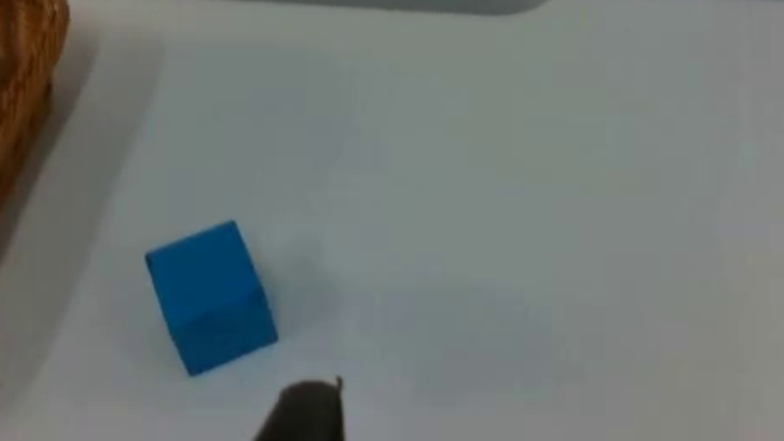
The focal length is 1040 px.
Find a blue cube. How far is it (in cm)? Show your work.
Pixel: (214, 308)
Edges: (187, 238), (235, 357)
Size in pixels = sqrt((235 - 187)^2 + (357 - 238)^2) = 128 px
Physical size ≈ 6.6 cm
Depth = focal length * physical size / size in pixels = 1040 * 6.6 / 128 = 53.6 cm
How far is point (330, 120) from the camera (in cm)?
64.8
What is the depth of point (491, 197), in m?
0.600
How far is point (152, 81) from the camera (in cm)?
68.2
